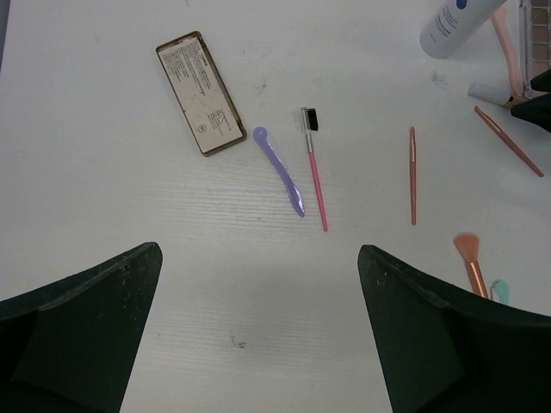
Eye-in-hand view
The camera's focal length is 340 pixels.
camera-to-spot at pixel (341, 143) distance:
36 centimetres
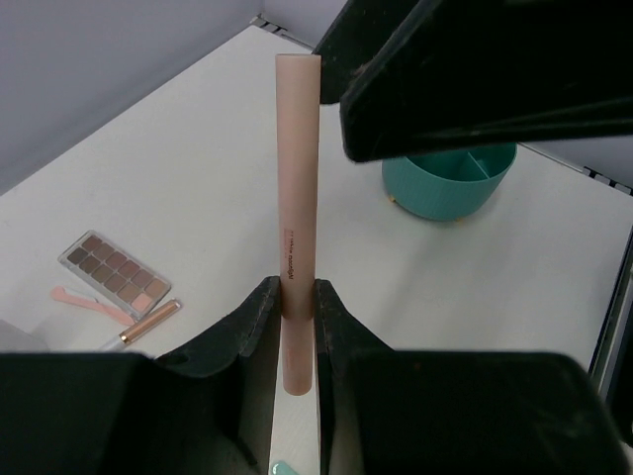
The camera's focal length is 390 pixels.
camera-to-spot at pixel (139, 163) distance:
53 centimetres
